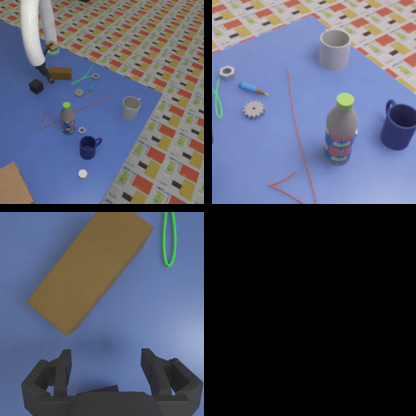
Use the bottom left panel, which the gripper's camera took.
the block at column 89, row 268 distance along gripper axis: 0.015 meters
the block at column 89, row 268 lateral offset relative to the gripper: 0.016 meters left
